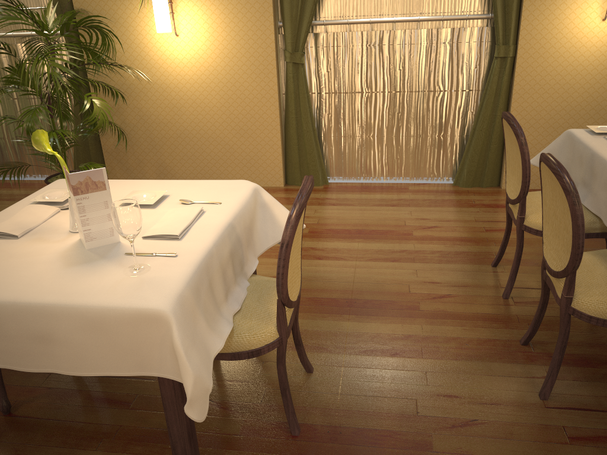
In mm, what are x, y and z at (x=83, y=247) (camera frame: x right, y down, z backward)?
(-766, 71, -1830)

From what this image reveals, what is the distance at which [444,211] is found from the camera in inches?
156

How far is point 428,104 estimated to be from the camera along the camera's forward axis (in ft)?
14.3

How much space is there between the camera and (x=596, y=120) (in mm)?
4033

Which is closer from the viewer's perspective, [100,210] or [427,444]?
[100,210]

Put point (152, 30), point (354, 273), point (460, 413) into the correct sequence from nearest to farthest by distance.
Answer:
point (460, 413) < point (354, 273) < point (152, 30)

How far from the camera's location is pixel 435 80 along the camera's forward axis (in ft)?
14.0

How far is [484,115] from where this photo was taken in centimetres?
416

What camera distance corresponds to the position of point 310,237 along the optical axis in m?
3.64

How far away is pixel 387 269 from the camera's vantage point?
10.4 ft

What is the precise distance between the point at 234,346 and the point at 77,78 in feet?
11.0

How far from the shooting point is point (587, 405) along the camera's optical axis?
6.80 feet

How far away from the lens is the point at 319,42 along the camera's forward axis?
428cm

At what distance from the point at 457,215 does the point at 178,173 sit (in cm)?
245

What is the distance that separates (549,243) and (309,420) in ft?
3.90

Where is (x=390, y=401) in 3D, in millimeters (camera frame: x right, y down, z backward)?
(353, 708, -2139)

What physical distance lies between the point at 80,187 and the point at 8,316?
46cm

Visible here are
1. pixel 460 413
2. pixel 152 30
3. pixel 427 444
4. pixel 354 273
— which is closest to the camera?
pixel 427 444

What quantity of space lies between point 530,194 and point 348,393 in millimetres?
1519

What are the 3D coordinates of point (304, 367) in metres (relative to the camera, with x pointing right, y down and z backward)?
(0.01, 0.61, -2.30)

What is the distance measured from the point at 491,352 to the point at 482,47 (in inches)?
106

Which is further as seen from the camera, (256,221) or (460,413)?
(256,221)

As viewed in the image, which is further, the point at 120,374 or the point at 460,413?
the point at 460,413
